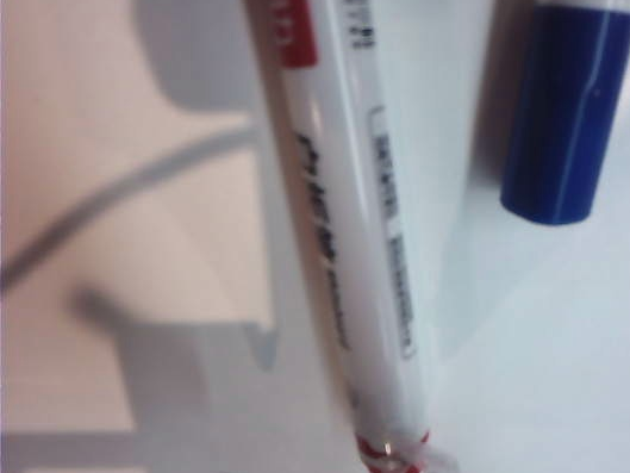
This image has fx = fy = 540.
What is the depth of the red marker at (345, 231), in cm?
9.6
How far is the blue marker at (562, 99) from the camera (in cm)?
8.3
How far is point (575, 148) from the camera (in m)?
0.085
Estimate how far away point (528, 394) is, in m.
0.123
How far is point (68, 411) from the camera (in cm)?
12.3
